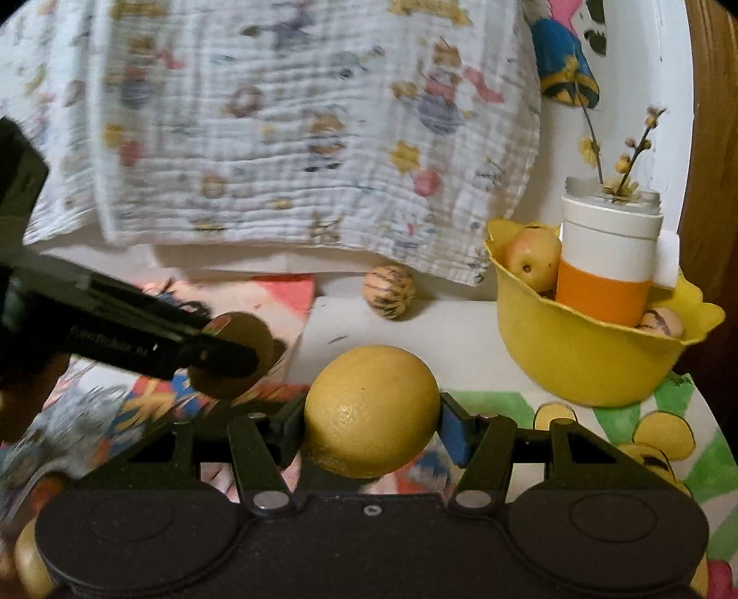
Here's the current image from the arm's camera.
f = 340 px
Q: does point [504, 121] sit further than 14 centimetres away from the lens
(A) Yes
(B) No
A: (A) Yes
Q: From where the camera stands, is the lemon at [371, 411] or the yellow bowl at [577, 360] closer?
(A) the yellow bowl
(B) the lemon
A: (B) the lemon
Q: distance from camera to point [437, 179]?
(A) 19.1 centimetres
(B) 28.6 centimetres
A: (B) 28.6 centimetres
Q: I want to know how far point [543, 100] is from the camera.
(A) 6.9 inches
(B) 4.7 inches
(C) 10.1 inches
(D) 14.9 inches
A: (C) 10.1 inches
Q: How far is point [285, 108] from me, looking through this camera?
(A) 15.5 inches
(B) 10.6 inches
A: (B) 10.6 inches
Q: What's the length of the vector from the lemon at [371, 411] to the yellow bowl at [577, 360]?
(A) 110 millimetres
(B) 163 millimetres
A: (B) 163 millimetres
